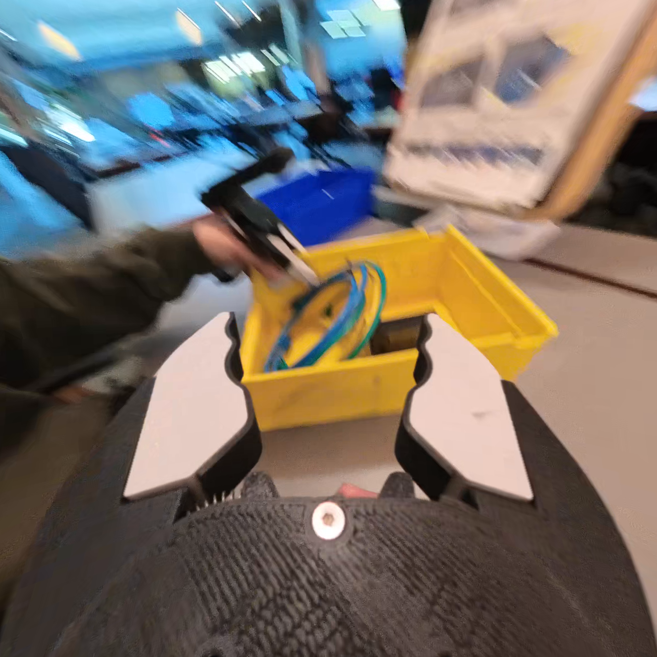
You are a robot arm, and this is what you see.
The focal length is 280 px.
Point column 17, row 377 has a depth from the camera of 34.2 cm.
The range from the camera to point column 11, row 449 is 27.4 cm.
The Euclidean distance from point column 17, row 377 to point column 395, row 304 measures 50.9 cm.
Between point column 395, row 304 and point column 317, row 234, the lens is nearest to point column 395, row 304.
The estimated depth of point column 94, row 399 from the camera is 38.1 cm.
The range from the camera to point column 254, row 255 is 35.7 cm.
